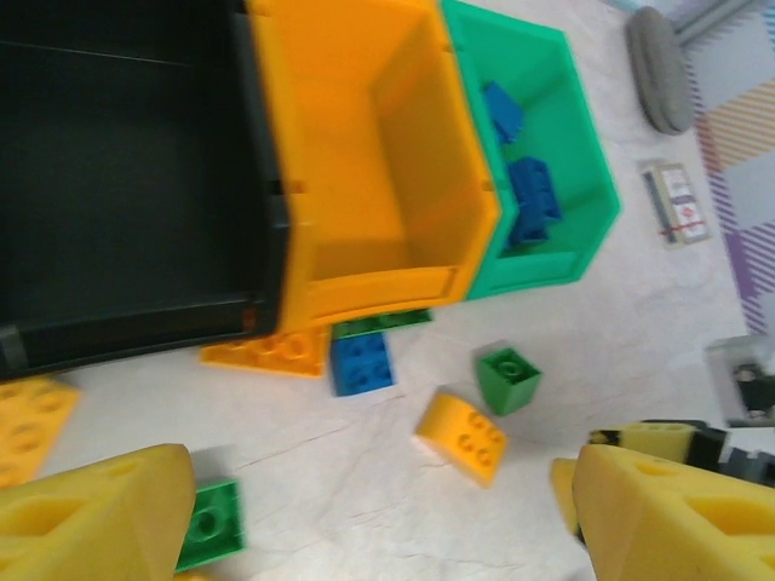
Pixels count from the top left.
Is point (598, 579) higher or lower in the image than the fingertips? Point (598, 579) is lower in the image.
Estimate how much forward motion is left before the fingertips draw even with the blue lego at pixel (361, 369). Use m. That'd be 0.154 m.
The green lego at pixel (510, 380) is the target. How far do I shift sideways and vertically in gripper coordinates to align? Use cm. The in-plane displacement from the gripper axis to the green lego at pixel (510, 380) amounts to 8.7 cm to the right and 12.1 cm down.
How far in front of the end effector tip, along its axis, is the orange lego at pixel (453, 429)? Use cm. 15.7 cm along the approach axis.
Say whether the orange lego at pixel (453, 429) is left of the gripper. No
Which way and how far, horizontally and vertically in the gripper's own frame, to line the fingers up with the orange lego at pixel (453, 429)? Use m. To center the orange lego at pixel (453, 429) on the tool axis, the gripper moves 0.044 m to the right and 0.131 m down.
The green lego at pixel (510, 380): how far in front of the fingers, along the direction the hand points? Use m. The green lego at pixel (510, 380) is 0.193 m ahead.
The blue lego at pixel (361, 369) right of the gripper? No
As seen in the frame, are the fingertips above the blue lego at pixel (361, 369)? No.
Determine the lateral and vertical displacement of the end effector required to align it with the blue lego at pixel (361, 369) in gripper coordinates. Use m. In the gripper's own frame, pointing the fingers straight at the blue lego at pixel (361, 369) calls for a shift of 0.011 m to the left and 0.085 m down.
